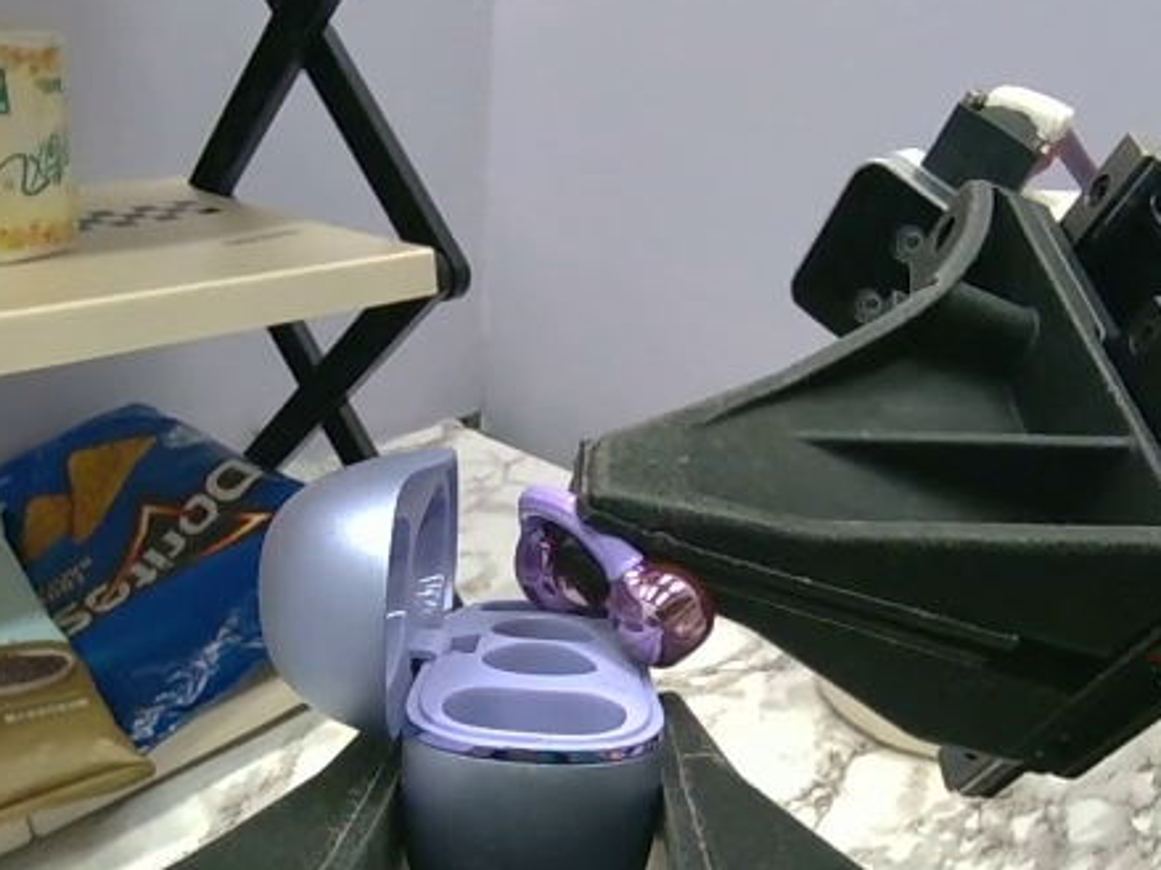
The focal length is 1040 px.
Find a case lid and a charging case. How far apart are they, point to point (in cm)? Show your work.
Case lid: pixel (358, 551), depth ~ 11.2 cm
Charging case: pixel (522, 715), depth ~ 11.7 cm
Gap across the image ~ 2.5 cm
Depth gap = 11.7 - 11.2 = 0.5 cm
Distance = sqrt(gap across the image**2 + depth gap**2) = sqrt(2.5**2 + 0.5**2) = 2.5 cm
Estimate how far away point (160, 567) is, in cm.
54.7
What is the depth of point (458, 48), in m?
0.81
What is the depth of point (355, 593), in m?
0.11
